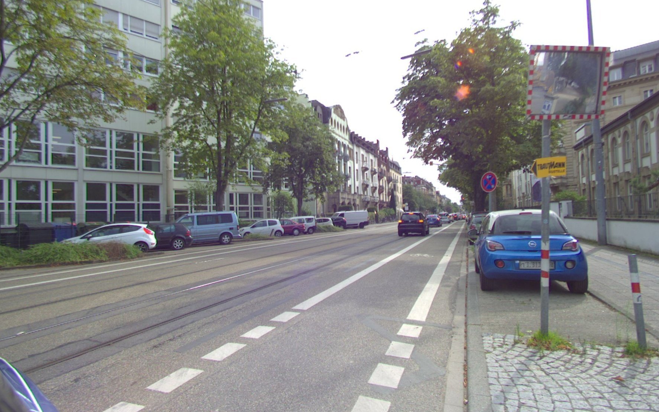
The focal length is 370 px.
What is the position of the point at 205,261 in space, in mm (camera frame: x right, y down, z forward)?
(-5535, 2434, 16556)

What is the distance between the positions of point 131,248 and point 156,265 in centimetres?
148

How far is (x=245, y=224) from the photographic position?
130 feet

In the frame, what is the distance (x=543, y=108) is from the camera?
3765 mm

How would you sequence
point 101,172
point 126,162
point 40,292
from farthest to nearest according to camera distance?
1. point 126,162
2. point 101,172
3. point 40,292

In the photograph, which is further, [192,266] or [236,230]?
[236,230]

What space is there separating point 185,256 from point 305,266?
10.1m

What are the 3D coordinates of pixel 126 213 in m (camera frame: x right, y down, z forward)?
(-14.69, 0.53, 26.59)

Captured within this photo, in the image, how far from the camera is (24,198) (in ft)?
87.0

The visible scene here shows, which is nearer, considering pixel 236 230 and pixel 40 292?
pixel 40 292

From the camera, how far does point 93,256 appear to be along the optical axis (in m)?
13.9

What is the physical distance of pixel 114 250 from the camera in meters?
15.7

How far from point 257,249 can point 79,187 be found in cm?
1303

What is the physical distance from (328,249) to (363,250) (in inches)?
81.6

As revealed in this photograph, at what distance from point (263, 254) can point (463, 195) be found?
57.0 meters

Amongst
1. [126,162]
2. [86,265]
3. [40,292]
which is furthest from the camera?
[126,162]

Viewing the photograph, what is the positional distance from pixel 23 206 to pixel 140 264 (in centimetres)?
1872

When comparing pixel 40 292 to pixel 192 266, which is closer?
pixel 40 292

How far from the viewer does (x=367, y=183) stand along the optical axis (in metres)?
78.6

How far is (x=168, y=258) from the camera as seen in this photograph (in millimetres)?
20078

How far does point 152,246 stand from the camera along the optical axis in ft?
54.1

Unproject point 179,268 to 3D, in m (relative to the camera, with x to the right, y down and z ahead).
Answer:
(-5.79, 2.34, 14.26)

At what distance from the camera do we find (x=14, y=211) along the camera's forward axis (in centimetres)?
2231
